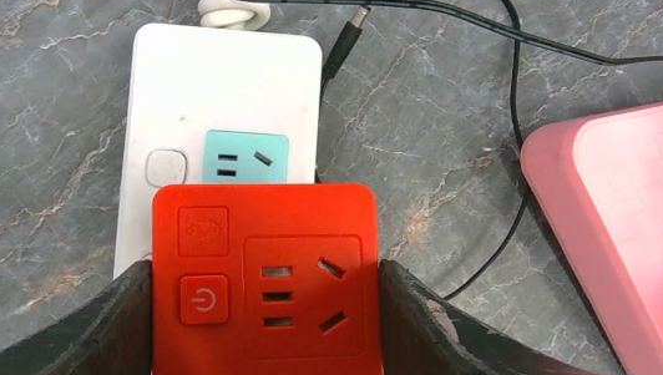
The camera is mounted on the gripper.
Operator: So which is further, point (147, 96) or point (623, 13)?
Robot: point (623, 13)
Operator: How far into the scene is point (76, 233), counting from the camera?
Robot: 0.231 m
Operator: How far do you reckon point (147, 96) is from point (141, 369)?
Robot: 0.128 m
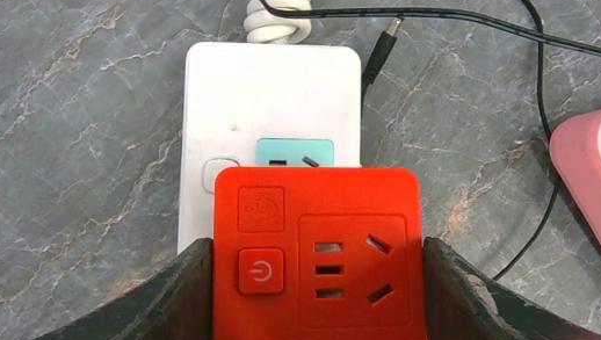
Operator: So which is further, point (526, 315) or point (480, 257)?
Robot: point (480, 257)
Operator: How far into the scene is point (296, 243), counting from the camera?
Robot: 0.136 m
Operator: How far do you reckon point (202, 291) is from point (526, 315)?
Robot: 0.075 m
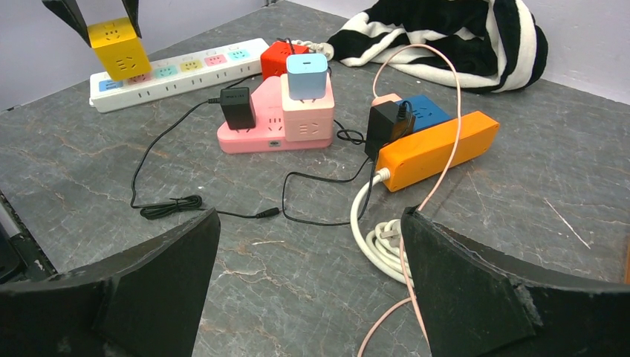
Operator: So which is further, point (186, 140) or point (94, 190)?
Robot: point (186, 140)
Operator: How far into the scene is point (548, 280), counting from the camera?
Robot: 0.068 m
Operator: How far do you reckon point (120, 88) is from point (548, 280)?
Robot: 0.570 m
